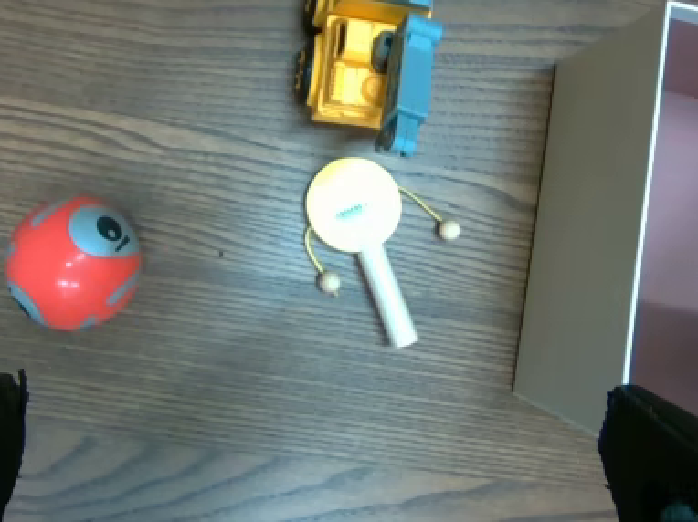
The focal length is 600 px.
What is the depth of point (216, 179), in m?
0.32
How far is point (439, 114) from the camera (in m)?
0.34
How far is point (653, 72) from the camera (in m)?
0.26
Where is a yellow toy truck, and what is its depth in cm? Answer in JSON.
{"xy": [364, 59], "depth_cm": 27.1}
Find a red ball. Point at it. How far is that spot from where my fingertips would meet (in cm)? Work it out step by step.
Where the fingertips would meet: pixel (312, 404), depth: about 9.5 cm
Red ball: pixel (72, 256), depth: about 24.6 cm
Forward = object depth - fingertip depth = 24.6 - 9.5 = 15.1 cm
Right of the fingertips: about -10.2 cm
Down from the fingertips: about -0.8 cm
Straight-line distance = sqrt(forward^2 + right^2 + down^2) = sqrt(15.1^2 + (-10.2)^2 + (-0.8)^2) = 18.2 cm
